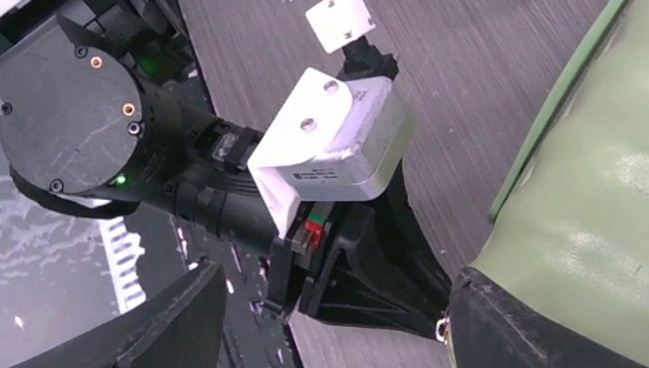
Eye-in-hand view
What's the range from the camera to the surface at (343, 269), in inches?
11.3in
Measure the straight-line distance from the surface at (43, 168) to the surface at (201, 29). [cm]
36.0cm
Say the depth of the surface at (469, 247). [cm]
43.0cm
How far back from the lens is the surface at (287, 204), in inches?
9.7in
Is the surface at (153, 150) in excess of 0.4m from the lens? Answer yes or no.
No
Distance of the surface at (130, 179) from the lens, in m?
0.233m
